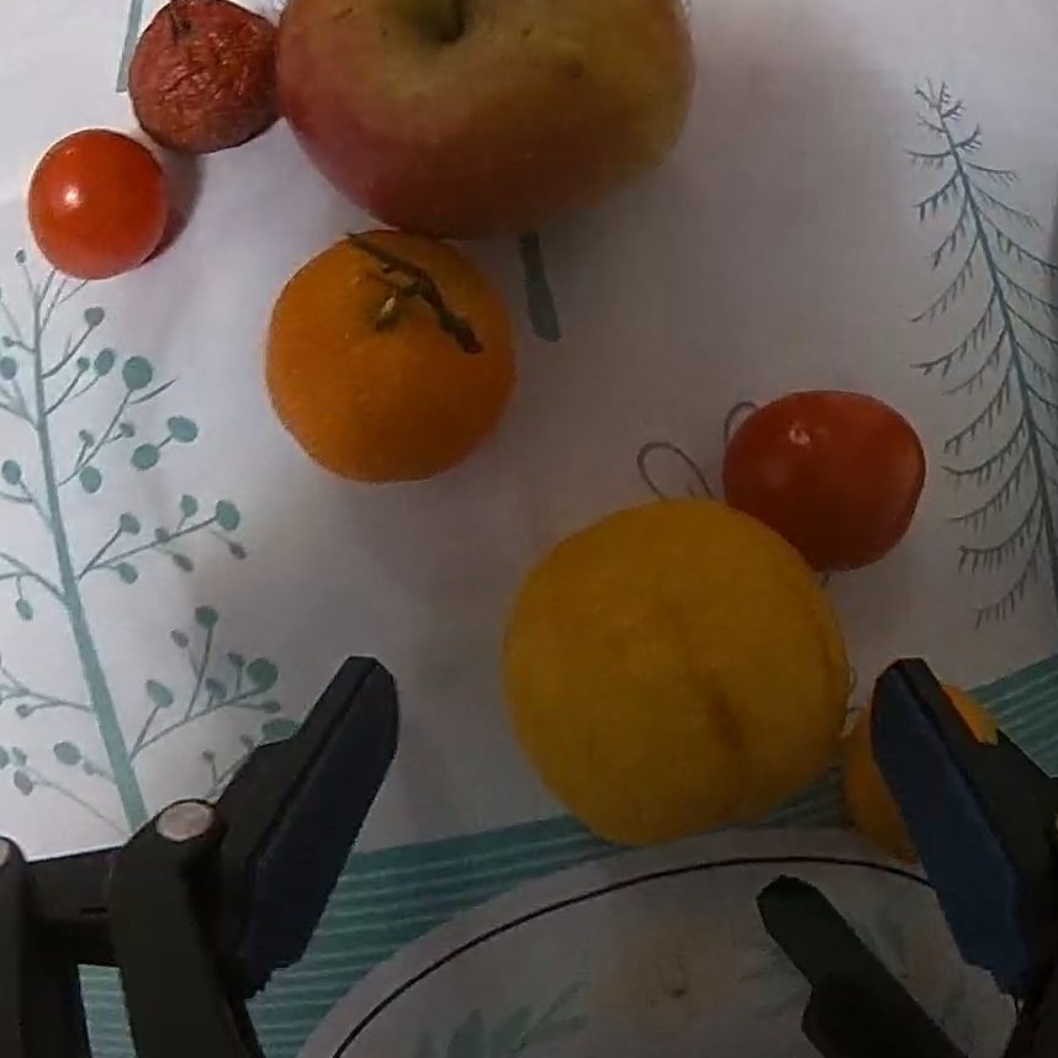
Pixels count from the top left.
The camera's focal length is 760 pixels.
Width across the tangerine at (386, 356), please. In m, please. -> In reality, the tangerine at (386, 356) is 0.038 metres wide.
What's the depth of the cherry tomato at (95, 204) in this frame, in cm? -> The distance between the lens and the cherry tomato at (95, 204) is 10.0 centimetres.
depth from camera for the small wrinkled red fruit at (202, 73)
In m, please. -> Measured from the camera, the small wrinkled red fruit at (202, 73) is 0.106 metres away.
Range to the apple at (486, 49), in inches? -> Measured from the camera, the apple at (486, 49) is 3.4 inches away.
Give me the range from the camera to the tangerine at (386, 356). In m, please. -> The camera sees the tangerine at (386, 356) at a depth of 0.101 metres.
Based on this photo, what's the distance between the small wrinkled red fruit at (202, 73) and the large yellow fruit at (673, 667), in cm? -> The real-world distance between the small wrinkled red fruit at (202, 73) and the large yellow fruit at (673, 667) is approximately 12.5 centimetres.
